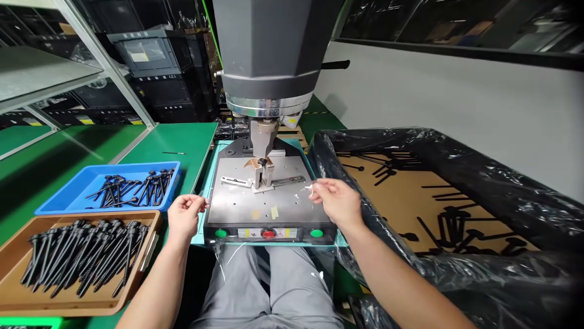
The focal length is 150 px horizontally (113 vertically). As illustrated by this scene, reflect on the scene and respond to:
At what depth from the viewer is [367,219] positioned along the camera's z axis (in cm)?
46.2

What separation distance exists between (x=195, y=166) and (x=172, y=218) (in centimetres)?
35.4

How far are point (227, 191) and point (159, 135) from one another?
67.2 cm

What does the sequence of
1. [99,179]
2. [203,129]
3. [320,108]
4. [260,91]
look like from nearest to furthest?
[260,91]
[99,179]
[203,129]
[320,108]

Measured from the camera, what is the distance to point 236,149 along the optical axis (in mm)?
695

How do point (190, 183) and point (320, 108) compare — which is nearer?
point (190, 183)

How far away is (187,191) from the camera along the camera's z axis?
1.544 ft

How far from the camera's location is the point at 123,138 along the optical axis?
2.781ft

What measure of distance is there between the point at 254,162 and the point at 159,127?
0.85m

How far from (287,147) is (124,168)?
28.81 inches

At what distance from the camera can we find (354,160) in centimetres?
84.1

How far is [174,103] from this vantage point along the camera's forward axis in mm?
1051

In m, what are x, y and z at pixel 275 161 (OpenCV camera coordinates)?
(-0.074, -0.016, 0.676)

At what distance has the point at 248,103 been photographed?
0.700ft

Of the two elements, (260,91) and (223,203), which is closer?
(260,91)

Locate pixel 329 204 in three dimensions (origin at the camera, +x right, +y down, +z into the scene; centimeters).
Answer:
(7.0, 10.9, 35.7)

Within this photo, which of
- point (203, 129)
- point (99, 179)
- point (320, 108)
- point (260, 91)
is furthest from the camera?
point (320, 108)

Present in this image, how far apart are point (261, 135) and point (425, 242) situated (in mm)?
623

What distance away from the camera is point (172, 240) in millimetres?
249

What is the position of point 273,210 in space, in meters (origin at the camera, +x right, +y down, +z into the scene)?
(-0.059, 0.189, 0.492)

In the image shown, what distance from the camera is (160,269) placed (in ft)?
0.75

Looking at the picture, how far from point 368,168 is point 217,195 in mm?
662

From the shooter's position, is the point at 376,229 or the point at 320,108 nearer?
the point at 376,229
